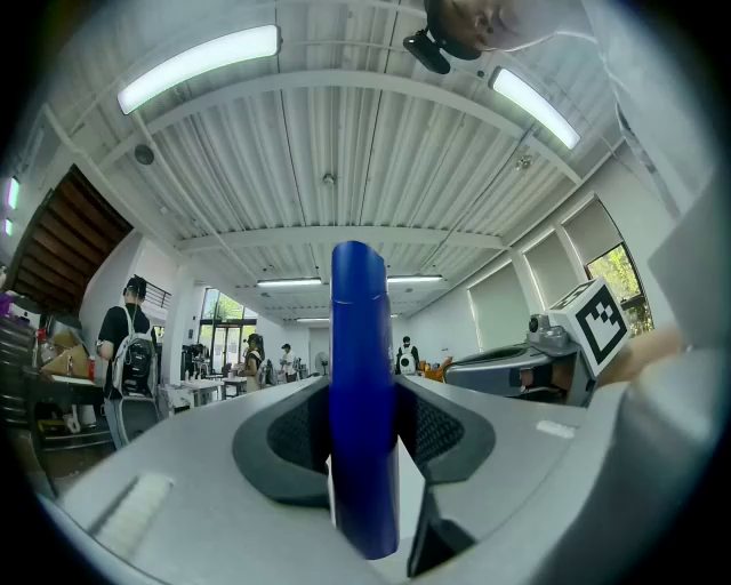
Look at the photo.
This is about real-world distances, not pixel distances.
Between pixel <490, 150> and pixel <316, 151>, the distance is 1.68 meters.
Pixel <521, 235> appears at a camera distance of 2.27 meters.
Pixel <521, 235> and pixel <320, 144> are 3.22 meters apart.
